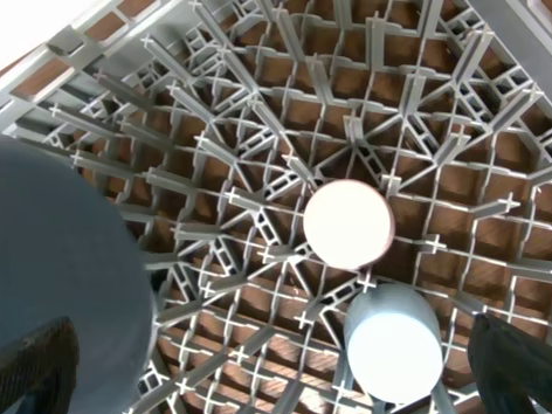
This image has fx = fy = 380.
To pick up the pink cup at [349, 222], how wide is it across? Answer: The real width of the pink cup at [349, 222] is roughly 6.2 cm.
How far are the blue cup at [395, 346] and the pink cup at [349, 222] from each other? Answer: The 3D distance between the blue cup at [395, 346] and the pink cup at [349, 222] comes to 8.3 cm.
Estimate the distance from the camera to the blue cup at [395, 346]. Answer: The camera's distance to the blue cup at [395, 346] comes out to 23.8 cm.
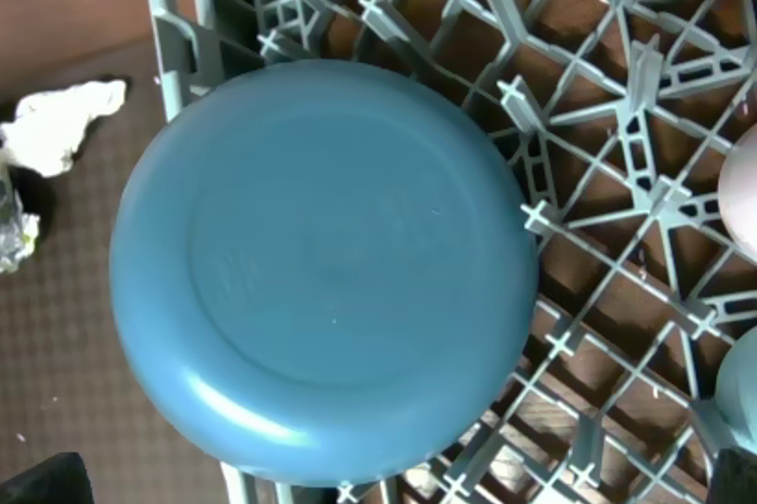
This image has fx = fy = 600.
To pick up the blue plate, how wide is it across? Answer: The real width of the blue plate is roughly 18.2 cm.
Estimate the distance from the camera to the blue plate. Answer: The camera's distance to the blue plate comes out to 24.5 cm.
